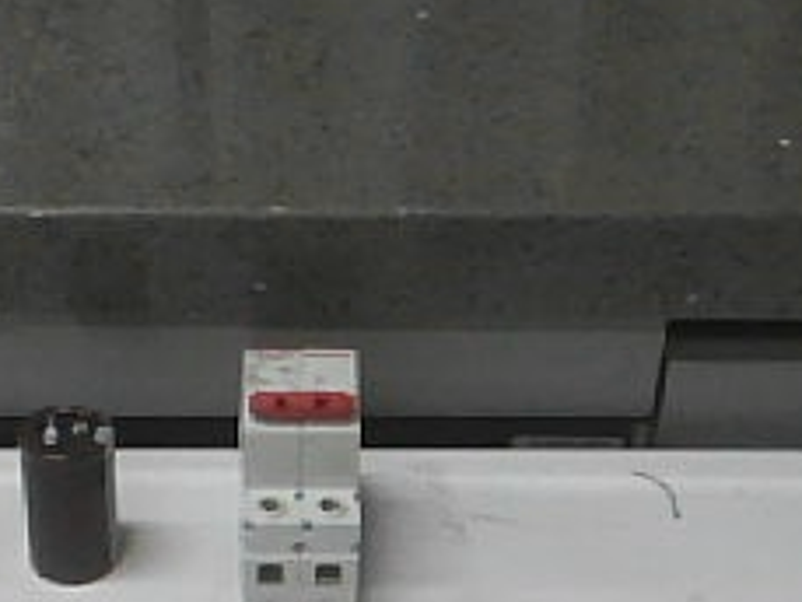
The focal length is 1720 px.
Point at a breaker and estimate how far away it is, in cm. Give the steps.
Position in the image: (302, 393)
Endpoints: (244, 491), (359, 488)
Apparent span = sqrt((359 - 244)^2 + (491 - 488)^2) = 115 px
Real span ≈ 3.4 cm
Depth = focal length * real span / apparent span = 1720 * 3.4 / 115 = 50.9 cm
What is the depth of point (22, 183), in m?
0.571
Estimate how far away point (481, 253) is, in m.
0.550
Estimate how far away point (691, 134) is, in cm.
58.1
